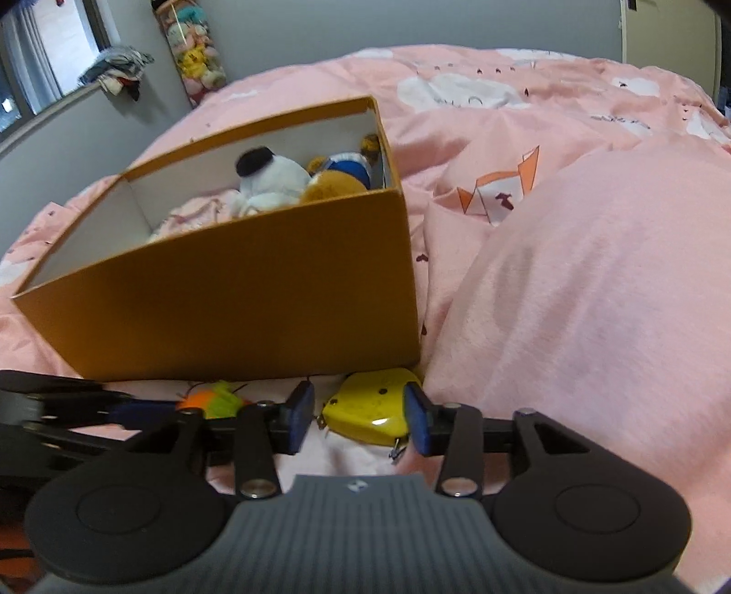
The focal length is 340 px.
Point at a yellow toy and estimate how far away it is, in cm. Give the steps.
Pixel: (366, 409)
Opposite edges: (360, 441), (376, 371)
Size in pixels = √((376 - 360)² + (441 - 371)²) = 72 px
True size ≈ 4.4 cm
Depth = focal length × true size / size in pixels = 340 × 4.4 / 72 = 20.8 cm
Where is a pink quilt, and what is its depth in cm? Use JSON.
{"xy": [567, 188], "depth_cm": 15.3}
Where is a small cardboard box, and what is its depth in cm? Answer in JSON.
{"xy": [305, 289], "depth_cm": 16.3}
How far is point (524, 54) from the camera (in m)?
0.653
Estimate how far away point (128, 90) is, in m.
1.191
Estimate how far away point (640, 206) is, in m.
0.106
